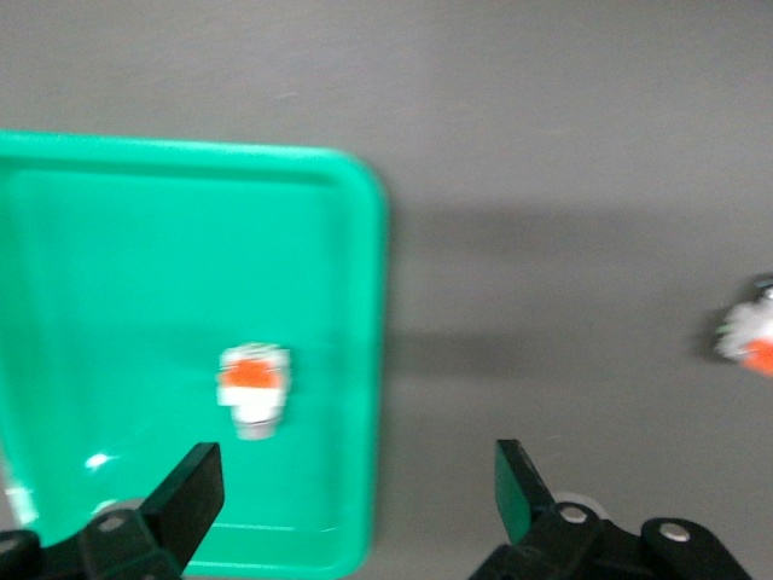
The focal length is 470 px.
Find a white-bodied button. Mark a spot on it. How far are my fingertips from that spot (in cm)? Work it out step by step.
Where the fingertips would meet: pixel (360, 472), depth: about 16.4 cm
White-bodied button: pixel (254, 388), depth: about 31.4 cm
Forward = object depth - fingertip depth = 31.4 - 16.4 = 15.0 cm
Right of the fingertips: about -8.1 cm
Down from the fingertips: about 0.0 cm
Total distance = sqrt(forward^2 + right^2 + down^2) = sqrt(15.0^2 + (-8.1)^2 + 0.0^2) = 17.0 cm
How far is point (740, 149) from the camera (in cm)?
28.8
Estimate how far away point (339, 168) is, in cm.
26.8
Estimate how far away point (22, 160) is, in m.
0.281
